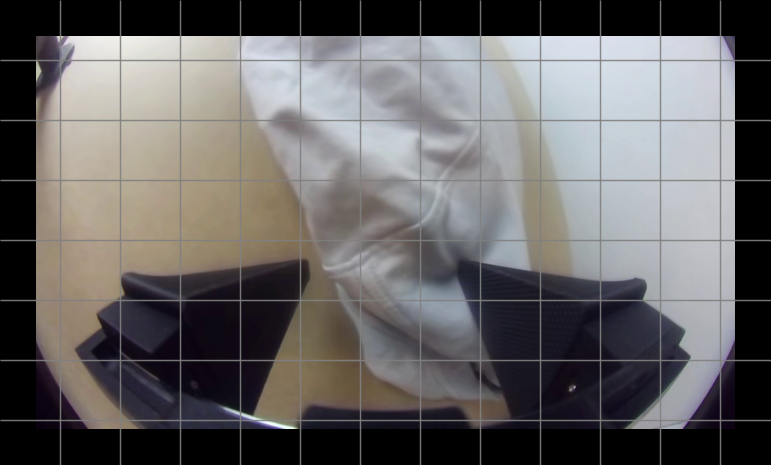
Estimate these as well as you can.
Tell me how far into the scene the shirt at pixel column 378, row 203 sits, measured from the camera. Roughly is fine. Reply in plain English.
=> I'd estimate 10 cm.
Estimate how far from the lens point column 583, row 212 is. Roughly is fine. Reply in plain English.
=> The depth is 50 cm.
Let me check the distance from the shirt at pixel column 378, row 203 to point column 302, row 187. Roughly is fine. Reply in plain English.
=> Somewhere around 3 cm.
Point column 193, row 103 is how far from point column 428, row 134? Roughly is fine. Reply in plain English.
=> Approximately 14 cm.
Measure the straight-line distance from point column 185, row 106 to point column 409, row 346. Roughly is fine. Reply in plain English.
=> They're about 19 cm apart.
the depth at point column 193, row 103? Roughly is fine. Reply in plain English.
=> Looks like 11 cm.
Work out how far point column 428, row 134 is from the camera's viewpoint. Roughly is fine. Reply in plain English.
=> The camera is 11 cm from point column 428, row 134.
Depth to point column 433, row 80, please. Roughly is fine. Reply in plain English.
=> That's 11 cm.
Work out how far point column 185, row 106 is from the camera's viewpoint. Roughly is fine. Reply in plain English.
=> About 10 cm from the camera.
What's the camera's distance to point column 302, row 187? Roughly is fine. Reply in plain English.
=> Approximately 10 cm.
